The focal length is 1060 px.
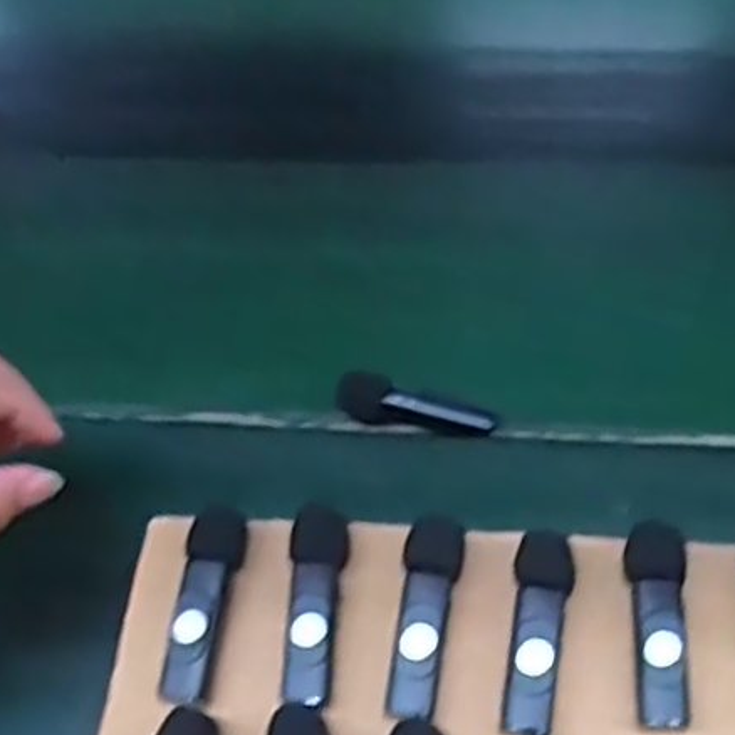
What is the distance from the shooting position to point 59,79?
872mm

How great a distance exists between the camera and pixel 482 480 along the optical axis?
42.7 centimetres

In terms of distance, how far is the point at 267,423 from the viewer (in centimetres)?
45.2

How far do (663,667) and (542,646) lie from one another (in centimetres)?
3.7

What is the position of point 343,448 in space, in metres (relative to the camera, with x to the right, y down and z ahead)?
(-0.010, 0.035, 0.444)

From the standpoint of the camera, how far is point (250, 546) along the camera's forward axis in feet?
1.143

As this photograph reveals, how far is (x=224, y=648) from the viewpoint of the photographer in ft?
1.098

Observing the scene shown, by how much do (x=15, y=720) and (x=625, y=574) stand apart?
251 mm

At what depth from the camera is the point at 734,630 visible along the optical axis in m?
0.317

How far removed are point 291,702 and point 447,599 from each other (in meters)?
0.057

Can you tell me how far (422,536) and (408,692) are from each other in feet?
0.168

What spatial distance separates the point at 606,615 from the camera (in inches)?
12.62

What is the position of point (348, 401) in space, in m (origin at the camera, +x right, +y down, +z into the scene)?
(-0.008, 0.015, 0.436)

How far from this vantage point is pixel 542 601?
1.059 ft

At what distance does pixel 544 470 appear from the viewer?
16.65 inches

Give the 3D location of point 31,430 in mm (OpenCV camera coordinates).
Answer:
(-113, 22, 362)
